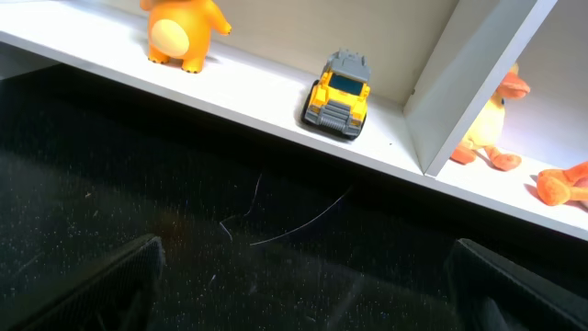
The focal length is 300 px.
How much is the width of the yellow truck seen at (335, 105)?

approximately 5.5 centimetres

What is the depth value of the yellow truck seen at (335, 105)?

approximately 28.4 centimetres

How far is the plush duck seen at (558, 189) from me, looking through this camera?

approximately 32.1 centimetres

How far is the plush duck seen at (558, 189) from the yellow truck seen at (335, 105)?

approximately 26.5 centimetres

